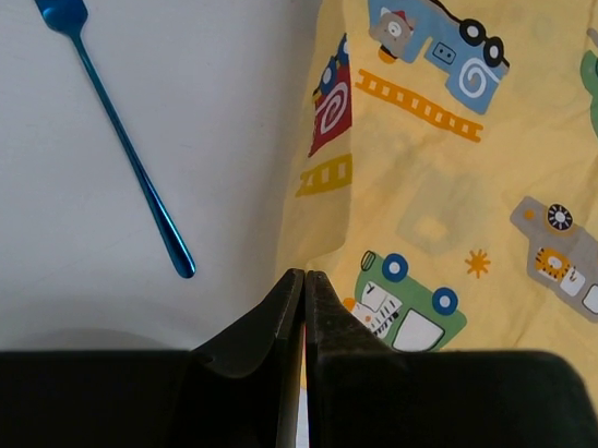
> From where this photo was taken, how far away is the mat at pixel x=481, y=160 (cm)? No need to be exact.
About 28 cm
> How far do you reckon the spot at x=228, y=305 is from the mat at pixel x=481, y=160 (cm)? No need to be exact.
About 19 cm
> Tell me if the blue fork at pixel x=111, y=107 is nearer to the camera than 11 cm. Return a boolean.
False
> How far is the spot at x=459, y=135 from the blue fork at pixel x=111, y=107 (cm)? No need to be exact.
About 22 cm
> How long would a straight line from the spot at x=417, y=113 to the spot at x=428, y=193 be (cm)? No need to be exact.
About 5 cm
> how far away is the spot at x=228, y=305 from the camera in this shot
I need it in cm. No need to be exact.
About 26 cm
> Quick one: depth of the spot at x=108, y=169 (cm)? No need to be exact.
About 25 cm
